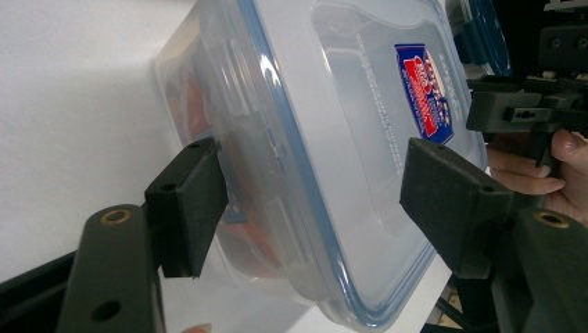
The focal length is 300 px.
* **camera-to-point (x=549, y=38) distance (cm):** 23.4
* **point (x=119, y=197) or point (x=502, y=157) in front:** point (x=119, y=197)
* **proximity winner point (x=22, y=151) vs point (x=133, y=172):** point (x=22, y=151)
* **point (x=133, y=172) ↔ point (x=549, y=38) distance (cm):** 30.5
